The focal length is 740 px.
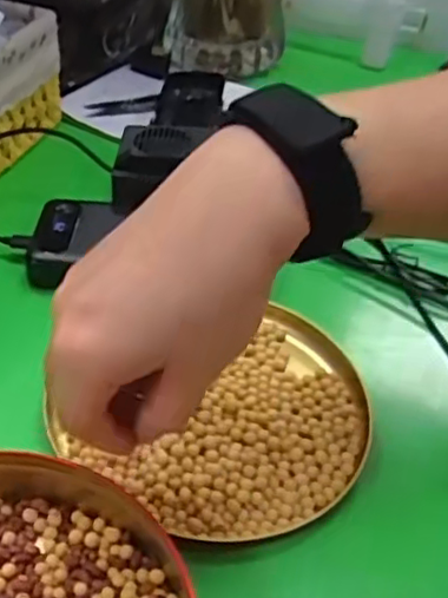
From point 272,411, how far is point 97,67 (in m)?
0.447

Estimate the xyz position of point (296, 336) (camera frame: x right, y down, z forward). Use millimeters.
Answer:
(41, 22, 445)

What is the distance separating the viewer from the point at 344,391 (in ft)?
1.366

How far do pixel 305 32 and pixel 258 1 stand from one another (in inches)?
4.11

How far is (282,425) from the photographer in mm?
396

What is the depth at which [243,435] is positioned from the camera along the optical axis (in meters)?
0.385

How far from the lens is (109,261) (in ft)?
0.858

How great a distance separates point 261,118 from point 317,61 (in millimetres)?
525

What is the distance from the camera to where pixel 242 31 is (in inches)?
26.98

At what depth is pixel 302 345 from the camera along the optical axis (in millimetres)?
442

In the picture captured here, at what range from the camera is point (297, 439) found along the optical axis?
39.0 cm

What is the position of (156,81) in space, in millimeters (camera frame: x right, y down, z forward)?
(-63, -195, 669)

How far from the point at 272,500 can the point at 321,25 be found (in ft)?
1.772

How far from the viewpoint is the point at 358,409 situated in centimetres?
41.0

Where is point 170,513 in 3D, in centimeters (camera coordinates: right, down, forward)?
(-2.6, 10.1, 34.9)

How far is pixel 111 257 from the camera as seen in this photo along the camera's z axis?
0.262 m
